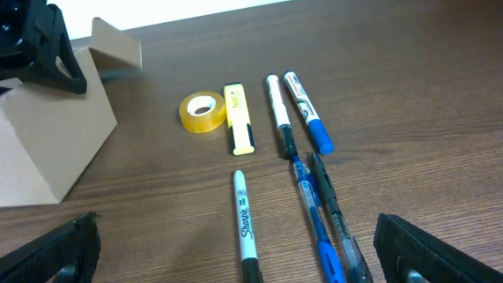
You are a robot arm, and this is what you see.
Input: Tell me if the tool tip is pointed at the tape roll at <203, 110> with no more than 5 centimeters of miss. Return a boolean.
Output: false
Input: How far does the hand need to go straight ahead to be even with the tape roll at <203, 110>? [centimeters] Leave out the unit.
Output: 25.0
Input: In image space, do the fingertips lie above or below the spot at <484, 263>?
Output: above
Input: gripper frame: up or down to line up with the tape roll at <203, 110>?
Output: down
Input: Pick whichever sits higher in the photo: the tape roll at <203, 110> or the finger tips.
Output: the tape roll at <203, 110>
